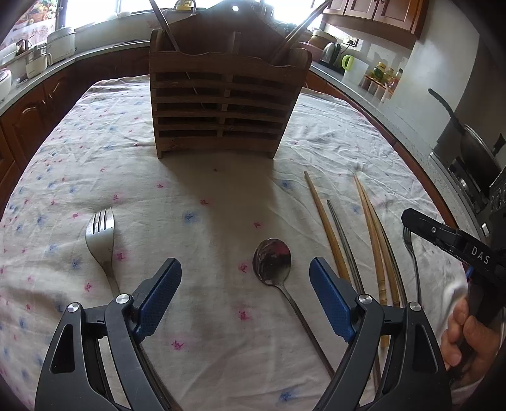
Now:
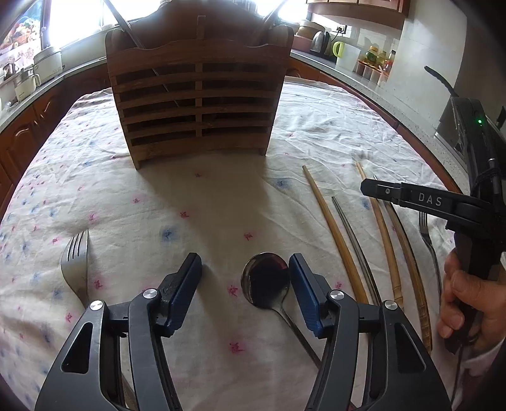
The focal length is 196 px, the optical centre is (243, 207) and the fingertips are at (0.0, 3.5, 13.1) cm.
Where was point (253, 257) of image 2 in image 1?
[262, 242]
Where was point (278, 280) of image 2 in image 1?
[281, 262]
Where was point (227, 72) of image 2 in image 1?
[251, 85]
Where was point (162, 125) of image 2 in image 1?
[188, 123]
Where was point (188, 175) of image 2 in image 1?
[206, 169]
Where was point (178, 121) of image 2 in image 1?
[203, 121]
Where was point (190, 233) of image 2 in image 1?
[209, 218]
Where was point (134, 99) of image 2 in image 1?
[167, 96]
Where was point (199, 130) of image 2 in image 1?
[220, 131]
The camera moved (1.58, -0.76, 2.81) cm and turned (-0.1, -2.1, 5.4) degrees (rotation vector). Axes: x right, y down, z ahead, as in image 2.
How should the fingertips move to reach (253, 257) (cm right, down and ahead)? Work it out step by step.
Match in image 1: (262, 242)
Lens distortion: small
Without the rotation = (262, 242) rotated by (0.1, 2.1, -5.4) degrees = (272, 240)
Shift in x = 272 - 253 = 19 px
Pixels from centre = 272 - 243 = 29 px
Depth = (focal length · move right - pixels from centre · move ahead) / shift = (196 · 1.58 - 29 · 2.81) / 19 = (309.68 - 81.49) / 19 = 228.19 / 19 = 12.0 cm
Right of the camera = (x - centre x) · depth / focal length = (253 - 243) · 12.0 / 196 = 0.6 cm
Down from the camera = (y - centre y) · depth / focal length = (257 - 207) · 12.0 / 196 = 3.1 cm
From the fingertips = (right, down, depth) - fingertips = (0.6, 3.1, 12.0) - (0.0, 3.5, 13.1) = (0.6, -0.4, -1.1) cm
Between the fingers? yes
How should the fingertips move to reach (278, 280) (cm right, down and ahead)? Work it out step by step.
Match in image 1: (281, 262)
Lens distortion: too large to triangulate
Estimated depth ≈ 11.2 cm
Right of the camera ≈ 2.2 cm
Down from the camera ≈ 4.5 cm
From the fingertips = (right, down, depth) - fingertips = (2.2, 4.5, 11.2) - (0.0, 3.5, 13.1) = (2.2, 1.0, -1.9) cm
Between the fingers? maybe
